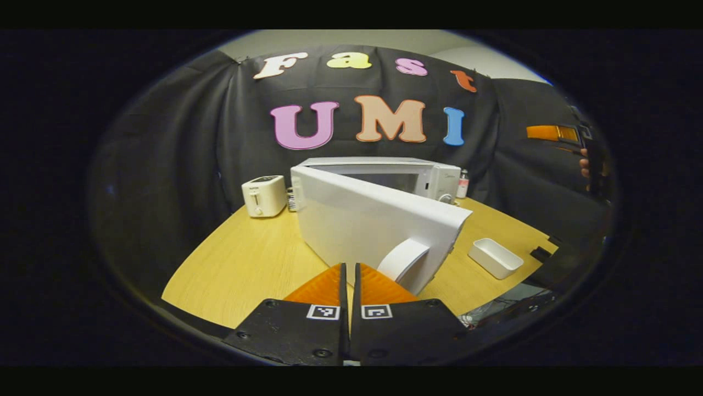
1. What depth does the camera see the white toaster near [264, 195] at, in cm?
The depth is 55.3 cm.
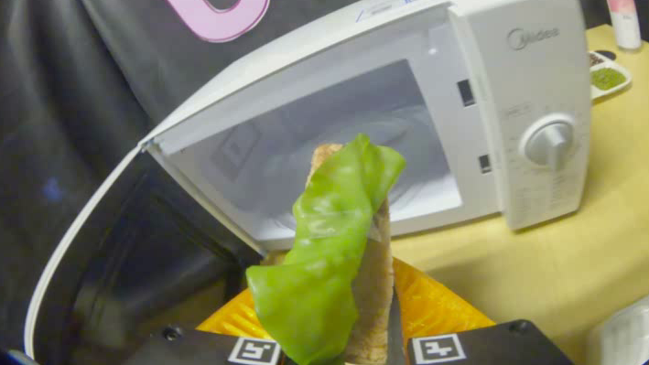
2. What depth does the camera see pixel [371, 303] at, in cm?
The depth is 10.5 cm.
